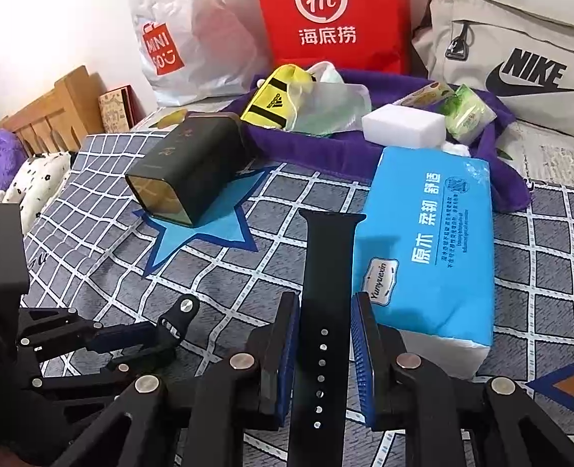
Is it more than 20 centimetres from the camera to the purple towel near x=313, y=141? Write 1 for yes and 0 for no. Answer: 1
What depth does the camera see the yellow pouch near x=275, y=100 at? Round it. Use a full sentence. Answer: The z-distance from the camera to the yellow pouch near x=275, y=100 is 38 centimetres.
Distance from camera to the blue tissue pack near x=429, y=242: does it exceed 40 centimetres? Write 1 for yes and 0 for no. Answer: 0
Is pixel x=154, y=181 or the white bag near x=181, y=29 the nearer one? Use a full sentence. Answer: Measured from the camera, the closer of pixel x=154, y=181 and the white bag near x=181, y=29 is pixel x=154, y=181.
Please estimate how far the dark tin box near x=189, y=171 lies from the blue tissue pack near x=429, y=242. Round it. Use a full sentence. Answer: The estimated distance from the blue tissue pack near x=429, y=242 to the dark tin box near x=189, y=171 is 22 centimetres.
